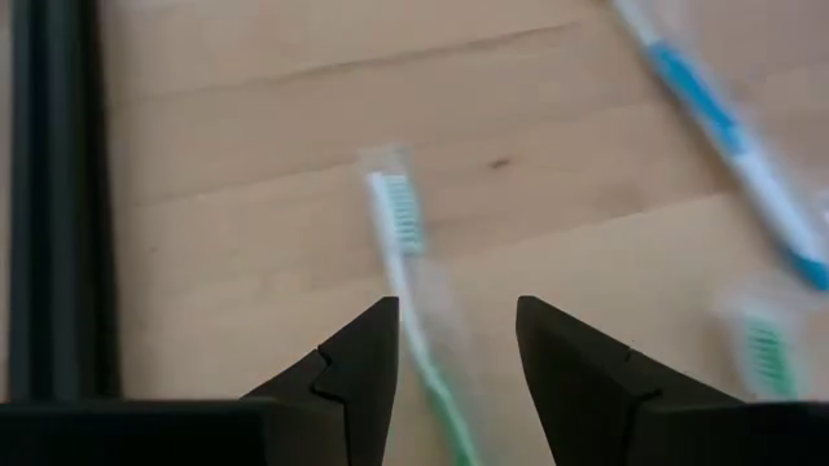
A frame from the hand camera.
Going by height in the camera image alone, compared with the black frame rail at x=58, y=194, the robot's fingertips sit lower.
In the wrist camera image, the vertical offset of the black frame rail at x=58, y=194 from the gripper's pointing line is 0.9 inches up.
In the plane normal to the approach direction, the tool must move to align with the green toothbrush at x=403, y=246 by 0.6 inches left and 0.1 inches up.
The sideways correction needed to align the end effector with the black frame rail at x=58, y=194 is 5.0 inches left.
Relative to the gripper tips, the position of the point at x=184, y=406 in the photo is lower.
